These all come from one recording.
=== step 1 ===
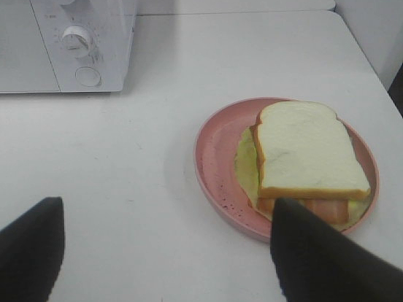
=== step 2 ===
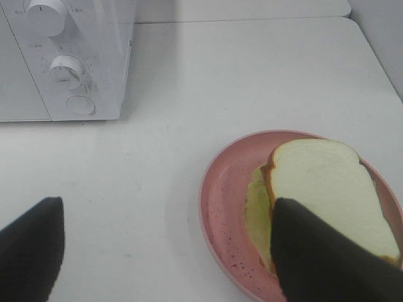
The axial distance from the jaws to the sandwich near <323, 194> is 21 centimetres.
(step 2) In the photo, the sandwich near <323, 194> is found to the right of the gripper.
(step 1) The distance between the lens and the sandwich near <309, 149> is 41 centimetres.
